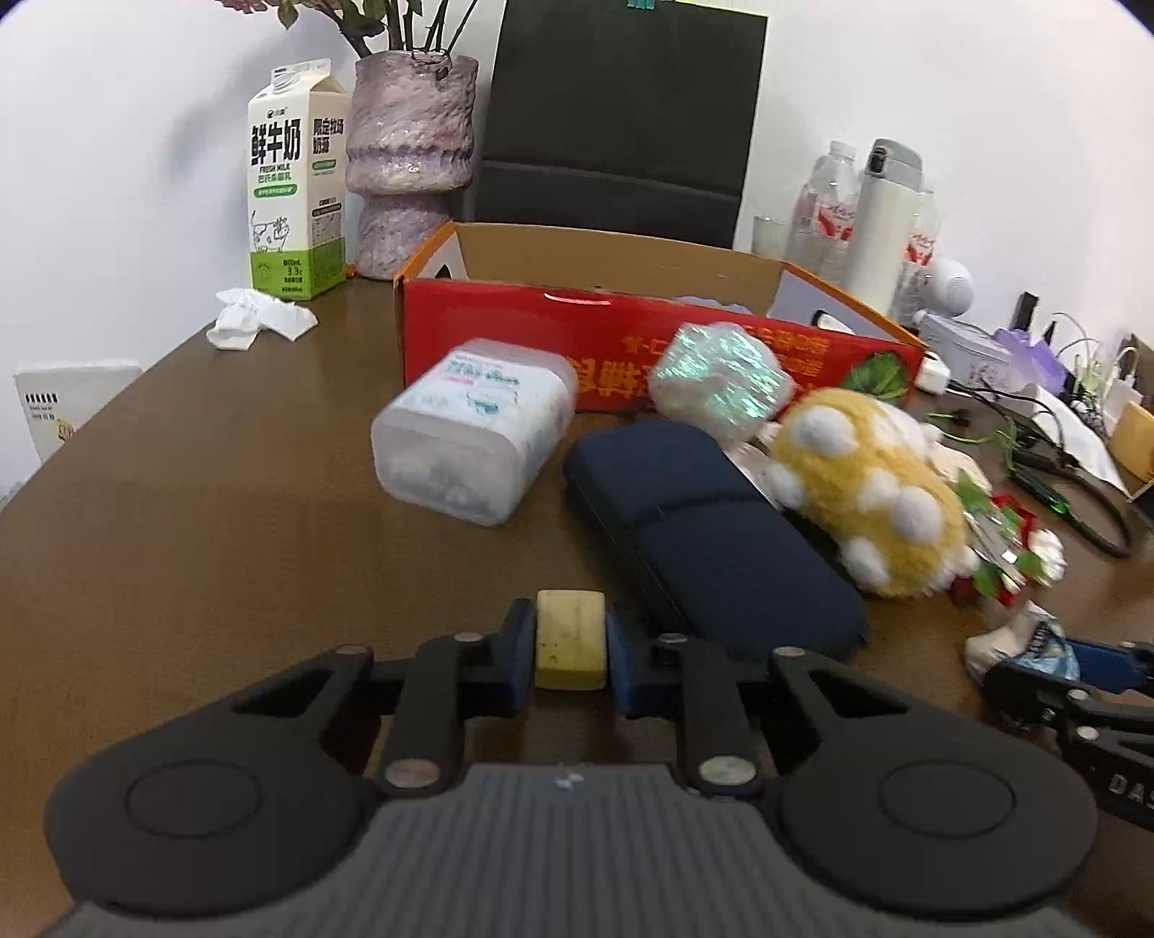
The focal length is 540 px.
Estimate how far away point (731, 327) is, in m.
0.240
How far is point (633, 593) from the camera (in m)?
0.191
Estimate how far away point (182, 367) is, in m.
0.306
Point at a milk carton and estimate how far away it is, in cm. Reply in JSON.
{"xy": [298, 115], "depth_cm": 33.2}
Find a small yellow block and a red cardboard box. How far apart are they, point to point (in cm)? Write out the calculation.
Small yellow block: at (570, 617), depth ≈ 13.6 cm
Red cardboard box: at (591, 298), depth ≈ 25.8 cm
Difference in the image plane ≈ 12.7 cm
Depth difference = 25.8 − 13.6 = 12.2 cm
Distance = √(difference in the image plane² + depth difference²) = √(12.7² + 12.2²) = 17.6 cm
